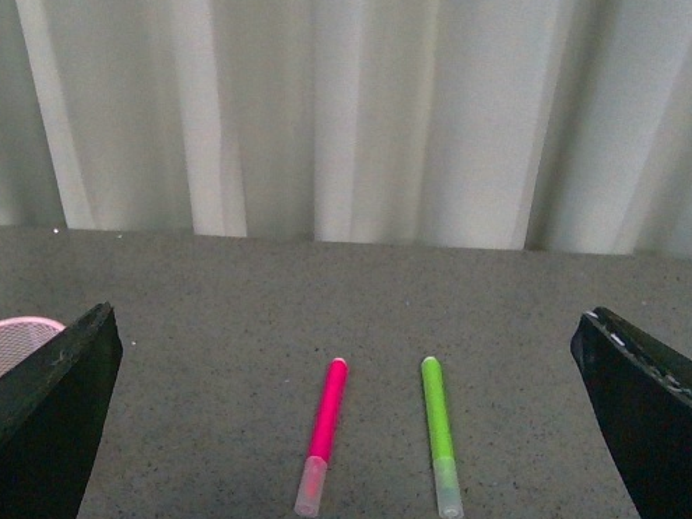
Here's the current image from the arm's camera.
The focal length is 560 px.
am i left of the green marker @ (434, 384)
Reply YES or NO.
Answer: YES
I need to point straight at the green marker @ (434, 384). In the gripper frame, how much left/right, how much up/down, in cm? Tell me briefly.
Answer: Go 10.4 centimetres right and 27.9 centimetres down.
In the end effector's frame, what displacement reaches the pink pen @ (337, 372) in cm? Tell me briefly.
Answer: Roughly 2.8 centimetres right, 28.0 centimetres down and 24.6 centimetres forward.
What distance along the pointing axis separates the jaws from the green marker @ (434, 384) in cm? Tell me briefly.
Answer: 23.3 centimetres along the approach axis.
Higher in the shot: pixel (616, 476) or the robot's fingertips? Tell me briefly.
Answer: In the shot, the robot's fingertips appear higher than pixel (616, 476).
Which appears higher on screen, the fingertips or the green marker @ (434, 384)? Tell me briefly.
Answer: In the picture, the fingertips appear higher than the green marker @ (434, 384).
